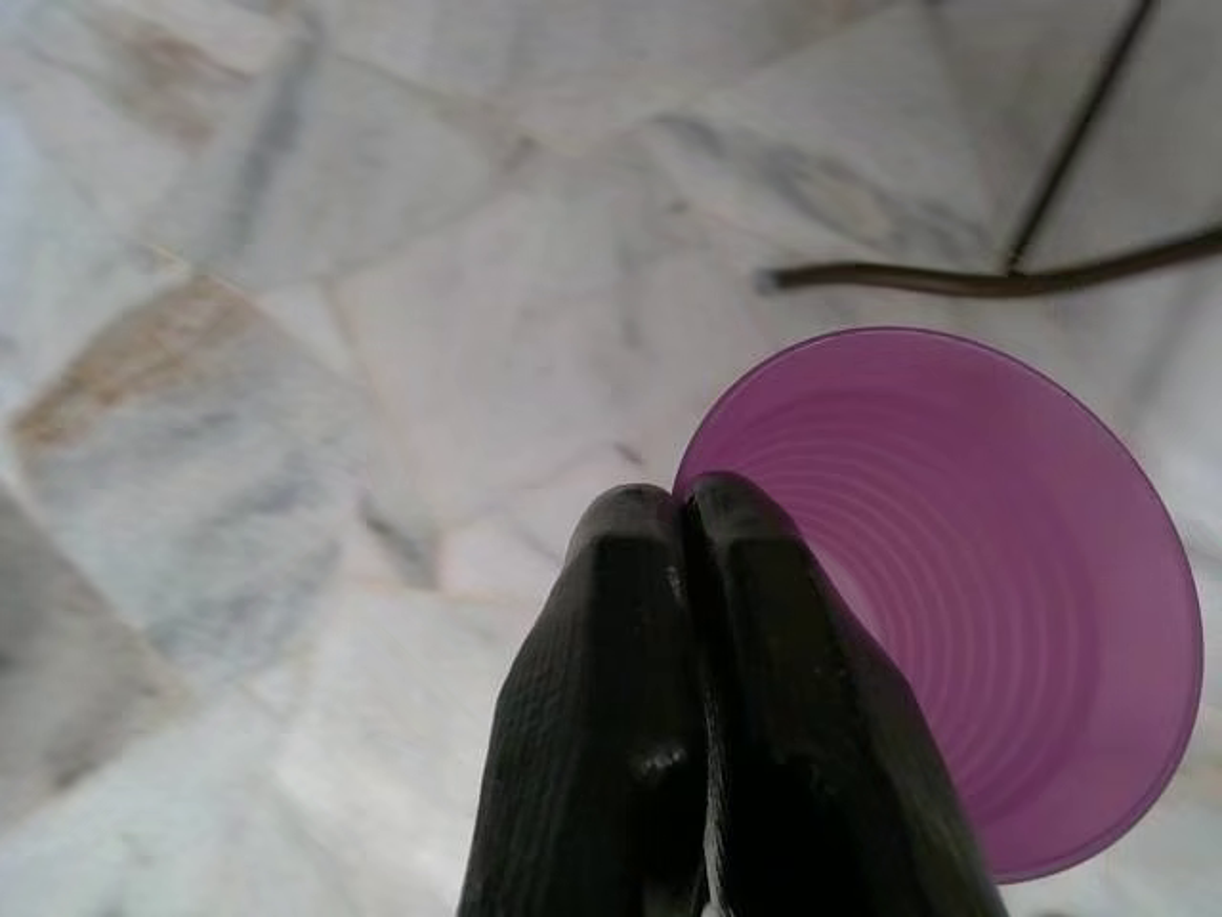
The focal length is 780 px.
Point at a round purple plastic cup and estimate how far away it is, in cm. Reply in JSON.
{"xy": [974, 511], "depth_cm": 13.5}
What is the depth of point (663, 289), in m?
0.822
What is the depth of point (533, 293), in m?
0.828
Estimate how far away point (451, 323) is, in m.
0.827
